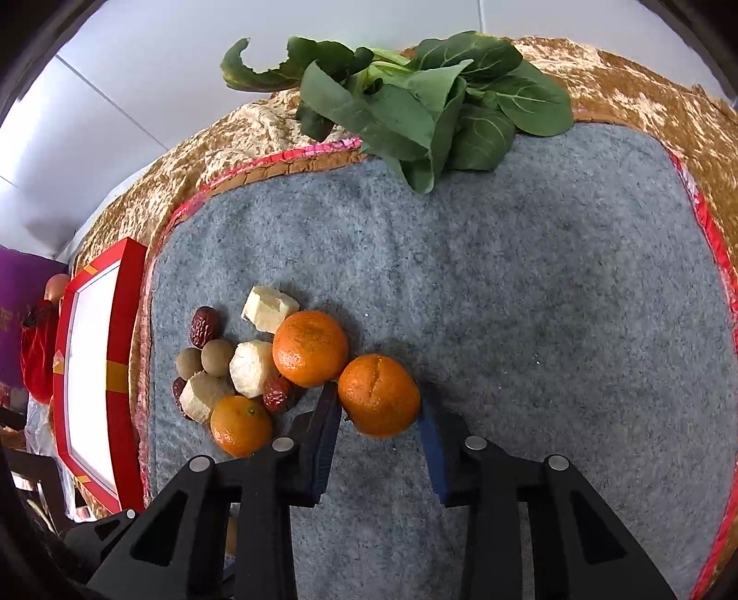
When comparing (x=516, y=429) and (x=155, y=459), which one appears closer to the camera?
(x=516, y=429)

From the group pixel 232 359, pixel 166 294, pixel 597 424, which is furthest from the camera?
pixel 166 294

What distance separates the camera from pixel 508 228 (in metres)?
0.113

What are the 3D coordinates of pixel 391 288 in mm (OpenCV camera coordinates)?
(6, -13, 128)

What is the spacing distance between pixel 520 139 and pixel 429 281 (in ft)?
0.323

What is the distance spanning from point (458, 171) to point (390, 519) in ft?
0.523

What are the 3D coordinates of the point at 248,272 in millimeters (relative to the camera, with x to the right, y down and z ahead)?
(-75, -26, 152)

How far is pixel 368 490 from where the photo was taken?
0.354 feet

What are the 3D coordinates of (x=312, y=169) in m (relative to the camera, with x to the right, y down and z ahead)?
(-0.040, -0.090, 0.153)

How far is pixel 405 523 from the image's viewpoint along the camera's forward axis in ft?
0.318

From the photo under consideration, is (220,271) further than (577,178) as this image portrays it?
Yes

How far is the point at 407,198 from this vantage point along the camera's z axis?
123 mm

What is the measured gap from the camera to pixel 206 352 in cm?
13.9

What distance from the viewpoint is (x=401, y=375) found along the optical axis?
10.5 cm

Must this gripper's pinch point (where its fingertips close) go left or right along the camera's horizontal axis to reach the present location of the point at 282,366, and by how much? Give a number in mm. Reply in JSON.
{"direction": "left", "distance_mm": 42}

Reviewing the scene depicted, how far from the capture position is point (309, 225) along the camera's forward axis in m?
0.144

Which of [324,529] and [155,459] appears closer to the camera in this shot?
[324,529]

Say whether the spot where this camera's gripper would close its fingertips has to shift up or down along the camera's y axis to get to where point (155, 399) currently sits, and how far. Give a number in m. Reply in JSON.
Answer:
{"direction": "down", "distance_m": 0.025}

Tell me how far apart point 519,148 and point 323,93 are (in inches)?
4.10

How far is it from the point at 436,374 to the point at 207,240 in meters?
0.163

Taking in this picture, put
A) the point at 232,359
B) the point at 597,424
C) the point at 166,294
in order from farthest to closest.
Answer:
the point at 166,294
the point at 232,359
the point at 597,424

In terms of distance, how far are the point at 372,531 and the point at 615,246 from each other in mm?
171

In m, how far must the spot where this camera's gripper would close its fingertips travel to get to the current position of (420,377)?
0.023

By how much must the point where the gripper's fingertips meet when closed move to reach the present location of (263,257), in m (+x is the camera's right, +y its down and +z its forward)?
(-0.066, -0.070, 0.021)

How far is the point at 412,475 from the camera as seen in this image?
0.107m

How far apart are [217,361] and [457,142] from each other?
167 mm

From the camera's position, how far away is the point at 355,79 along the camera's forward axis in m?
0.117
